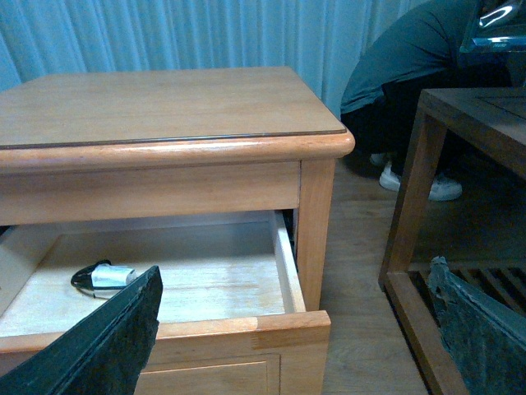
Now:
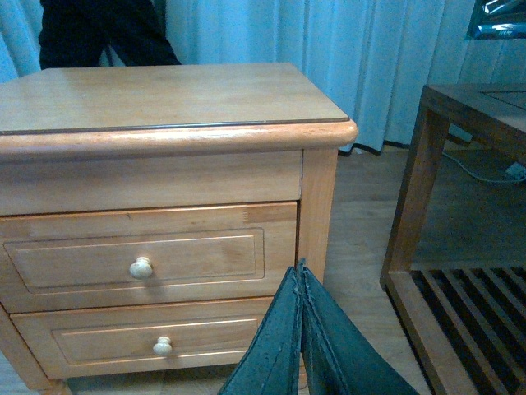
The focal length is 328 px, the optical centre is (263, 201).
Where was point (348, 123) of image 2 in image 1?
[345, 135]
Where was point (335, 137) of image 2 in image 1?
[333, 149]
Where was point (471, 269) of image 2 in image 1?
[468, 269]
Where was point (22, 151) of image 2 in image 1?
[26, 164]
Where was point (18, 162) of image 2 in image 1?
[22, 175]
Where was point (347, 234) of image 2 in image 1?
[346, 235]
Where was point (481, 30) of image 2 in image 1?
[475, 43]
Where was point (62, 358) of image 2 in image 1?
hidden
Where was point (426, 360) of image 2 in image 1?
[423, 360]
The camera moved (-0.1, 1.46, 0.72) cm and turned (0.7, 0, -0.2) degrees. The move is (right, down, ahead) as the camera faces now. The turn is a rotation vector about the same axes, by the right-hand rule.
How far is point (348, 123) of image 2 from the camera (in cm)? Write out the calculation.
Match in image 1: (345, 135)
Lens distortion: small
Without the rotation = (345, 135) rotated by (-0.7, 0, 0.2) degrees = (345, 139)
Shift in y = 139 − 123 = 16 px
Pixels from centre = 139 − 201 = -62 px
Depth = (focal length × move down − pixels from centre × move ahead) / shift = (328 × 1.46 − (-62) × 0.72) / 16 = (478.88 − (-44.64)) / 16 = 523.52 / 16 = 32.7 cm
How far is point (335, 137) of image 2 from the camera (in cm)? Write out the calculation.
Match in image 1: (333, 149)
Lens distortion: small
Without the rotation = (333, 149) rotated by (-0.7, 0, 0.2) degrees = (333, 153)
Shift in y = 153 − 137 = 16 px
Pixels from centre = 153 − 201 = -48 px
Depth = (focal length × move down − pixels from centre × move ahead) / shift = (328 × 1.46 − (-48) × 0.72) / 16 = (478.88 − (-34.56)) / 16 = 513.44 / 16 = 32.1 cm
